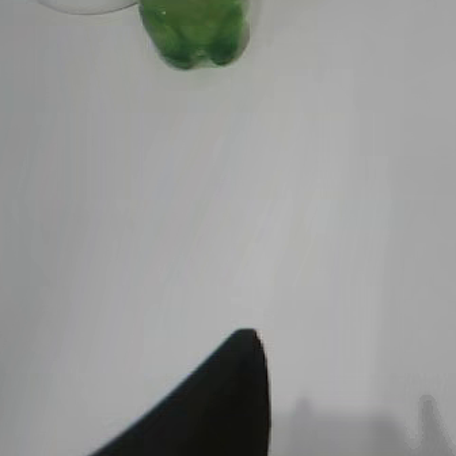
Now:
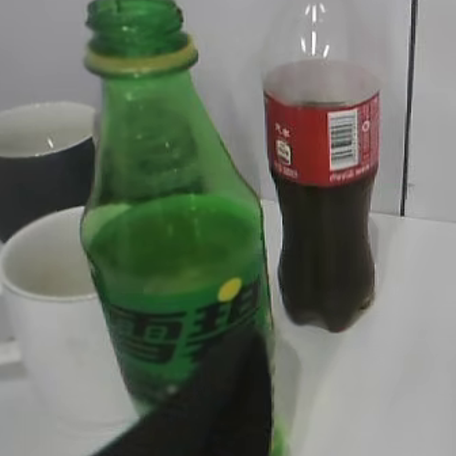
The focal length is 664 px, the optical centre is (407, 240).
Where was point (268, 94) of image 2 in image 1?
out of view
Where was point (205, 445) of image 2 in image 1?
on the gripper
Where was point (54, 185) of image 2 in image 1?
out of view
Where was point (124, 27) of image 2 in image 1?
out of view
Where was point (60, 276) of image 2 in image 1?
out of view
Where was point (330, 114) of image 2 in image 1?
out of view
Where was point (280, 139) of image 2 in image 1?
out of view
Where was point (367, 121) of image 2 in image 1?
out of view
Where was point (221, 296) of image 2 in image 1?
out of view
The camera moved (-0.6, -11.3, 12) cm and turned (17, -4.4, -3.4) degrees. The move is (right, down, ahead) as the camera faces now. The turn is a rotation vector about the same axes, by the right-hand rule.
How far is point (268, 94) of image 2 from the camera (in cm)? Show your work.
Same point in image 1: out of view, so can't triangulate
Depth ≈ 35.9 cm
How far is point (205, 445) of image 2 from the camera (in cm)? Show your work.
Same point in image 1: it moves with the camera, so can't triangulate
Depth ≈ 8.6 cm
